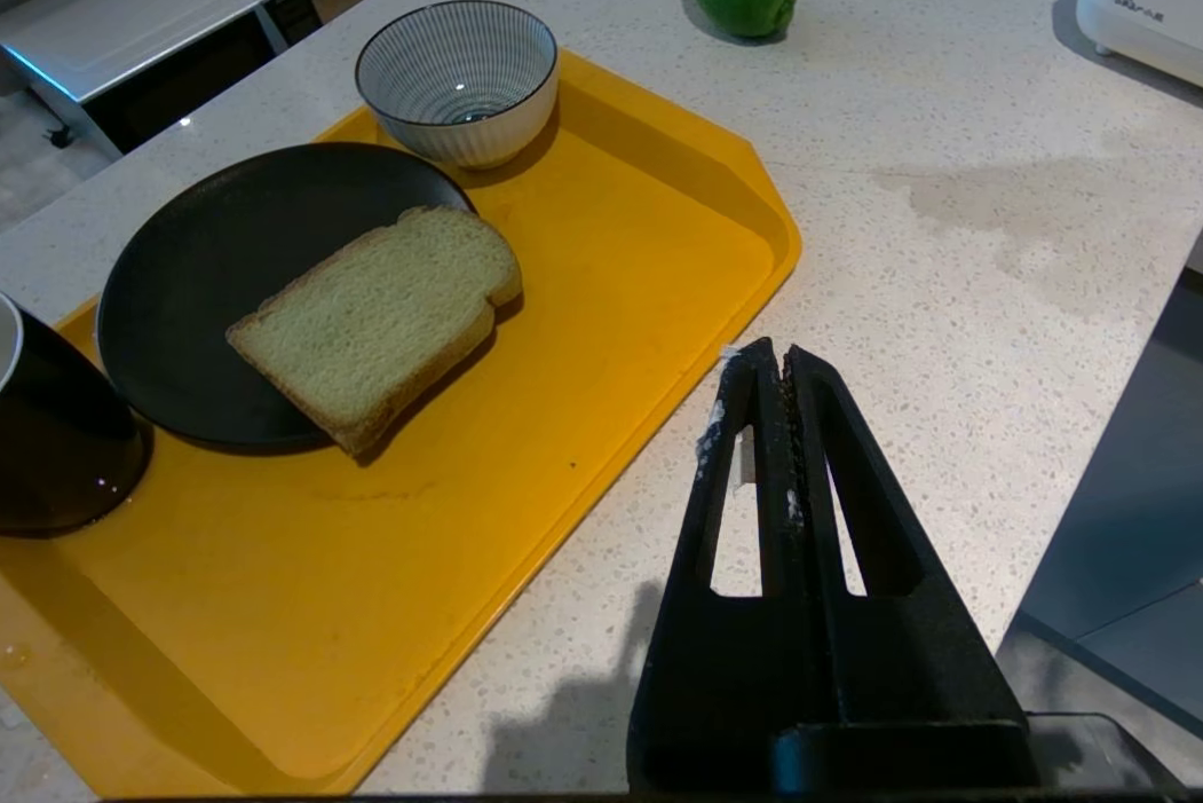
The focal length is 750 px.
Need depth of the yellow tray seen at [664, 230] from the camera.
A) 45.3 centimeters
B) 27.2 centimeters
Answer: A)
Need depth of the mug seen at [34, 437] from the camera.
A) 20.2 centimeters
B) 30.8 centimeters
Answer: B)
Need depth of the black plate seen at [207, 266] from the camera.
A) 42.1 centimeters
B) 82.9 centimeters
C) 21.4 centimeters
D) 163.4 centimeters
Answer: A)
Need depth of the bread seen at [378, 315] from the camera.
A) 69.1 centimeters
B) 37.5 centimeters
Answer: B)
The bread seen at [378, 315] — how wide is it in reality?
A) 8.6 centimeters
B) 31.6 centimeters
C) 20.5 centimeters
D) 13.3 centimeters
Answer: D)
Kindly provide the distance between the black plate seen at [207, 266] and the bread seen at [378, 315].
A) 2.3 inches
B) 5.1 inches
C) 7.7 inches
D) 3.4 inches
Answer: B)
